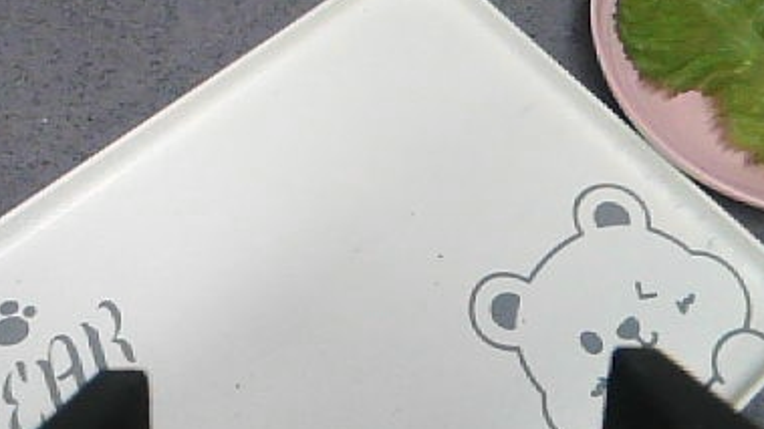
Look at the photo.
- Would telling the robot to swing its gripper leftward in the camera frame send it away from it or toward it, with respect to the bear drawing?
- Away from it.
- Would lifting the bear drawing straight up in the picture leave it on the left side of the image?
- No.
